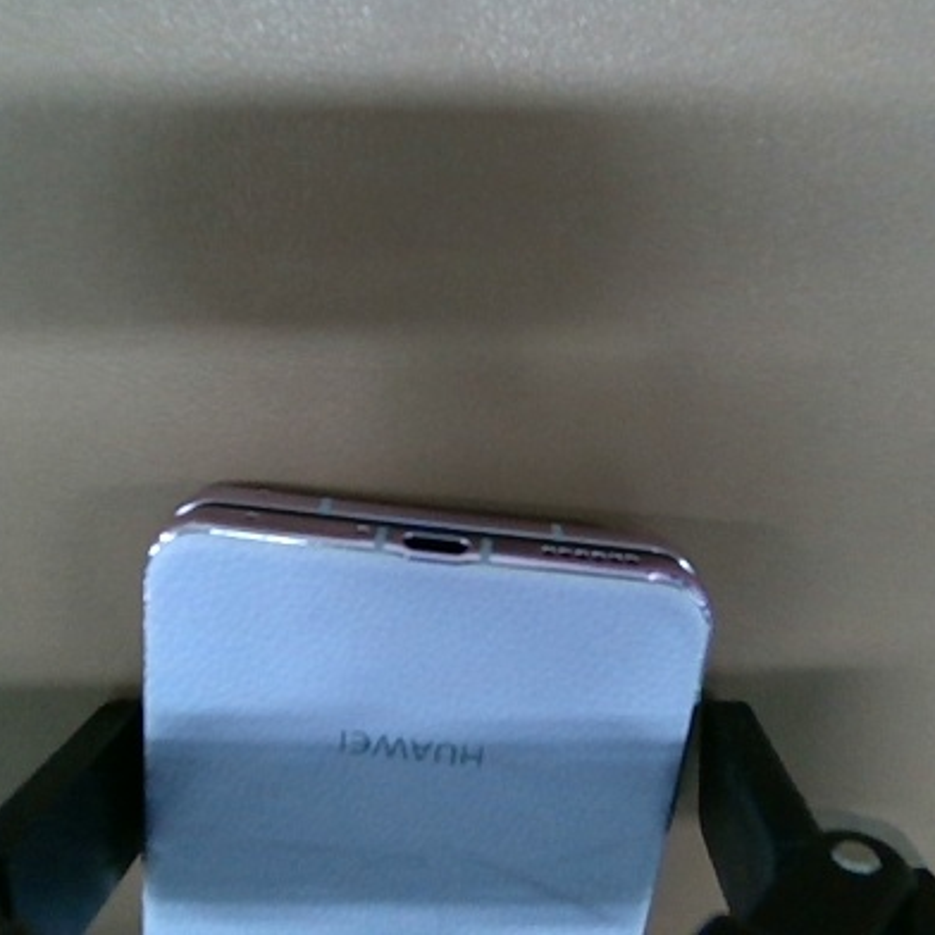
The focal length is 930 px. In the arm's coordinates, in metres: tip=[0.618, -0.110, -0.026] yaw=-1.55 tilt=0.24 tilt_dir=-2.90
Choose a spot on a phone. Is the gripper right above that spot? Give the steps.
Phone: at (418, 714)
Spot straight below the gripper: (428, 722)
Error right in the picture ≈ 0.000 m
Error up in the picture ≈ 0.027 m
Picture right, in the arm's axes = (cos(yaw), sin(yaw)) = (cos(-1.55), sin(-1.55)) = (0.021, -1.000)
Picture up, in the arm's axes = (-sin(yaw), cos(yaw)) = (1.000, 0.021)
Move = error right × picture right + error up × picture up = 0.000 × (0.021, -1.000) + 0.027 × (1.000, 0.021) = (0.027, 0.001) m
New position = tip + move = (0.618, -0.110) + (0.027, 0.001) = (0.645, -0.109) m
Distance to move = √(0.027² + 0.001²) = 0.027 m
Lined up (within 0.02 m)? 0.027 ≥ 0.02, so no
